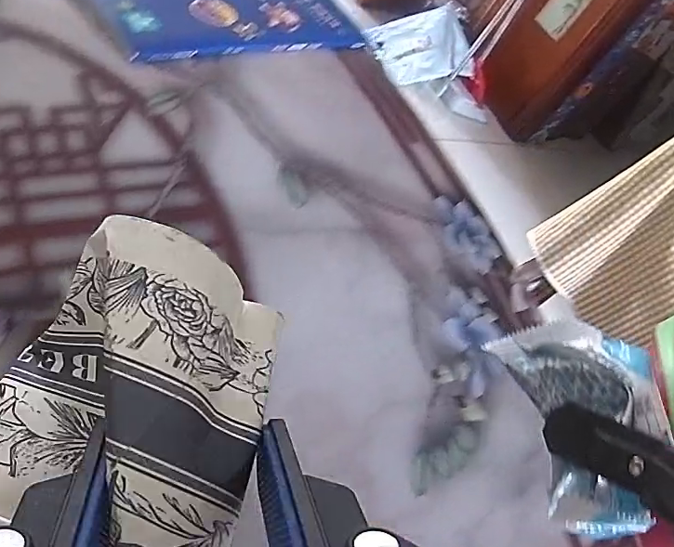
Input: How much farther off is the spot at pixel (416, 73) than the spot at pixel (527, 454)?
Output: 73.8 inches
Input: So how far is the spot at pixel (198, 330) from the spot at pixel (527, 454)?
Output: 11.7 inches
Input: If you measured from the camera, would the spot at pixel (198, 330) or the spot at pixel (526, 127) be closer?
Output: the spot at pixel (198, 330)
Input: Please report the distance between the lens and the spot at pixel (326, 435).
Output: 10.7 inches
